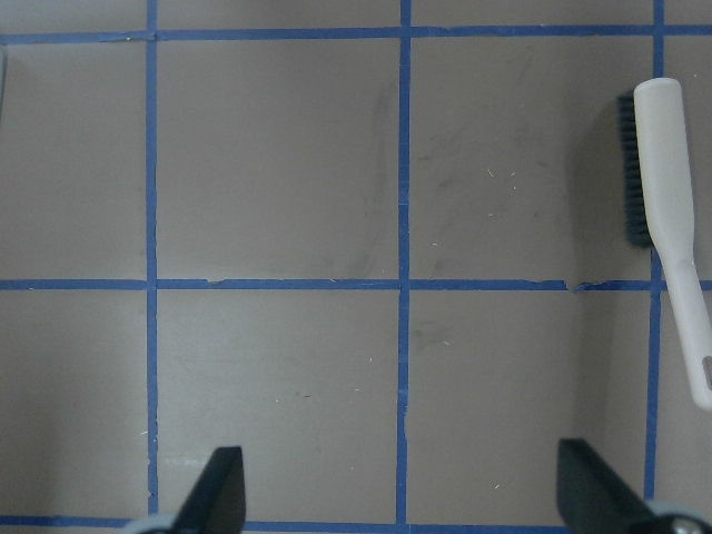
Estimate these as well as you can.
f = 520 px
Input: How far does the spot at (x=583, y=258) lie from the point of view of this shot? Answer in a sentence.
Output: The camera is separated from the spot at (x=583, y=258) by 48.6 centimeters.
Input: The spot at (x=148, y=283) is how far from the spot at (x=70, y=196)? Answer in a sentence.
Output: The 3D distance between the spot at (x=70, y=196) and the spot at (x=148, y=283) comes to 11.2 centimeters.
Input: For the log: distance between the spot at (x=418, y=251) and the spot at (x=58, y=477)? Answer in a sentence.
Output: The straight-line distance between the spot at (x=418, y=251) and the spot at (x=58, y=477) is 42.0 centimeters.
Input: Distance of the spot at (x=58, y=477) from the lens? Answer in a sentence.
Output: The estimated depth of the spot at (x=58, y=477) from the camera is 51.0 centimeters.
Input: The spot at (x=555, y=124) is how far from the spot at (x=493, y=381)? Answer in a sentence.
Output: The Euclidean distance from the spot at (x=493, y=381) to the spot at (x=555, y=124) measures 24.9 centimeters.
Input: Camera-to-spot at (x=70, y=196) range? Answer in a sentence.
Output: The range from the camera to the spot at (x=70, y=196) is 49.6 centimeters.
Input: In this picture, how far from the camera is the spot at (x=148, y=283)? Answer in a sentence.
Output: Measured from the camera, the spot at (x=148, y=283) is 49.8 centimeters away.
